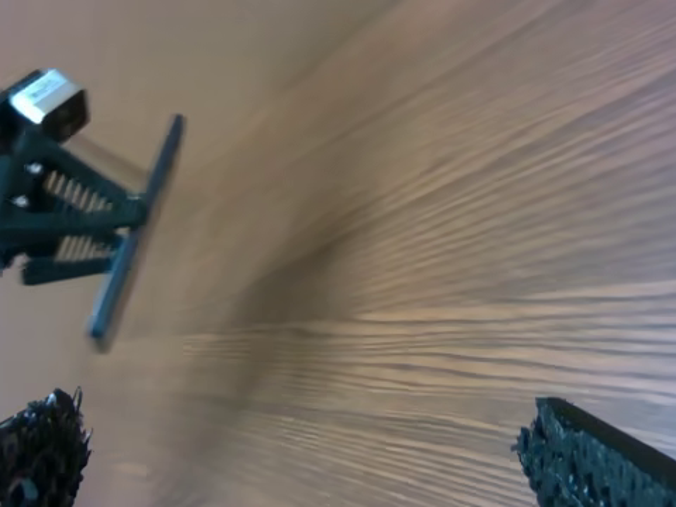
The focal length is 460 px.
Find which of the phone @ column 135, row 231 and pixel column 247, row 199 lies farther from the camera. I'd go with pixel column 247, row 199.
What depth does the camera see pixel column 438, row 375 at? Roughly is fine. Around 11 in.
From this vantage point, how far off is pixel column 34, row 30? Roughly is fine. I'd say 27 in.
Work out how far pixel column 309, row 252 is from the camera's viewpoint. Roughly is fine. Close to 18 in.
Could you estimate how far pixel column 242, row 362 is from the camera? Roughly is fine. Looks like 18 in.
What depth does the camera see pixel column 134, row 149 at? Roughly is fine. The depth is 37 in.
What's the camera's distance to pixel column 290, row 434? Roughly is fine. That's 14 in.
